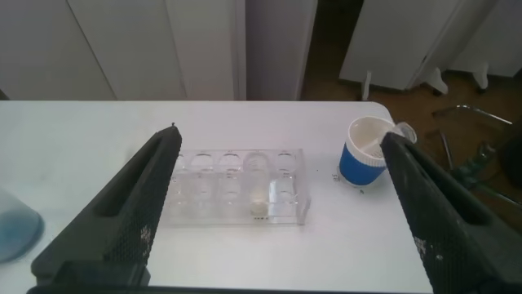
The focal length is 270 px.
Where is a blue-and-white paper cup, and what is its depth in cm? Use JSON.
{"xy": [361, 166], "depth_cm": 35.8}
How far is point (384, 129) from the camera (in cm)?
36.3
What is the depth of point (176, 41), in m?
1.12
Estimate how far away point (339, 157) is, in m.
0.44
